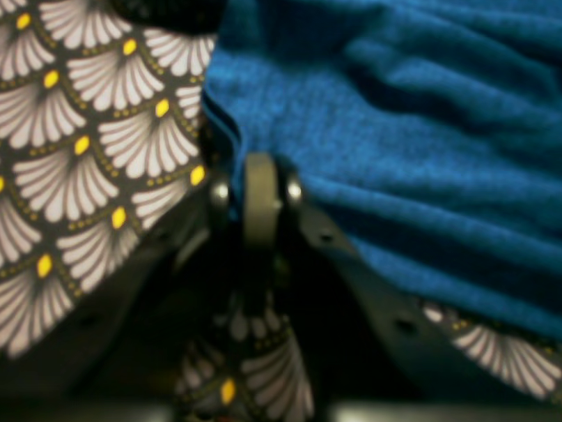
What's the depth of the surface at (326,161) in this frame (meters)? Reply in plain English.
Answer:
The surface at (326,161) has a depth from the camera of 0.120 m.
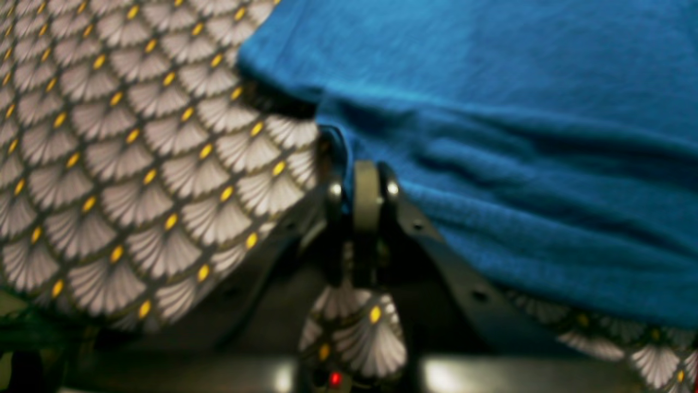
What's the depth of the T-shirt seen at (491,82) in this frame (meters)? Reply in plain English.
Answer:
The T-shirt seen at (491,82) has a depth from the camera of 0.170 m.
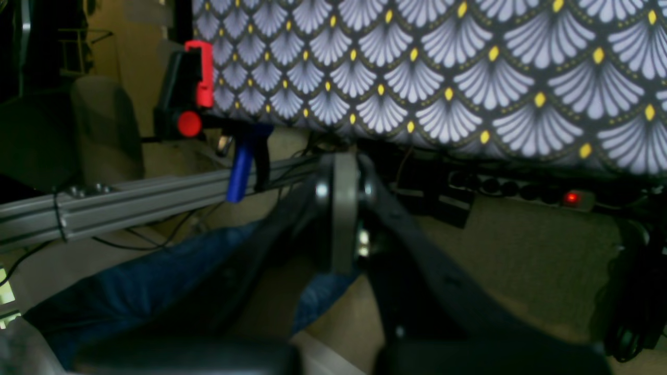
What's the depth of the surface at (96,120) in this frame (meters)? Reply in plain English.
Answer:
The surface at (96,120) has a depth from the camera of 0.900 m.
